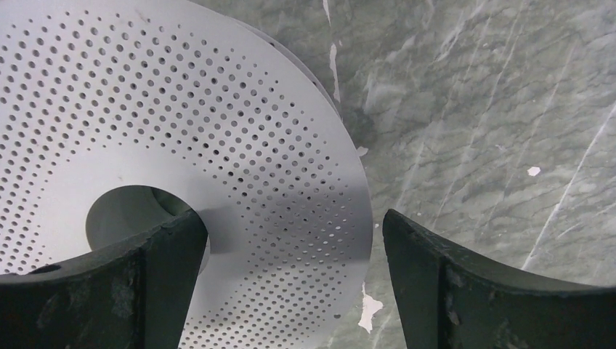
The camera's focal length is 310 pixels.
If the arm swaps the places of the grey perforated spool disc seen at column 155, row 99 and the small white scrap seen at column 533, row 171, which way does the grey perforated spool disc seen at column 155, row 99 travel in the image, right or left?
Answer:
right
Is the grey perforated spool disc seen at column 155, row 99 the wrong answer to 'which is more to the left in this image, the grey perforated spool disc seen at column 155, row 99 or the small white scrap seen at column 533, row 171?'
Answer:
no
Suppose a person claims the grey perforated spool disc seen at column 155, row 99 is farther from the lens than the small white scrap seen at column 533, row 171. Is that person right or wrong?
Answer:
wrong
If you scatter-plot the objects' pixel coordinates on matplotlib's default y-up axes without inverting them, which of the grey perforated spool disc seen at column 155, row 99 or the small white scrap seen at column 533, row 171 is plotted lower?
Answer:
the grey perforated spool disc
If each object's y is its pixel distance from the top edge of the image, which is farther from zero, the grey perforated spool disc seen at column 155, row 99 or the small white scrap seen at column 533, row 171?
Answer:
the small white scrap
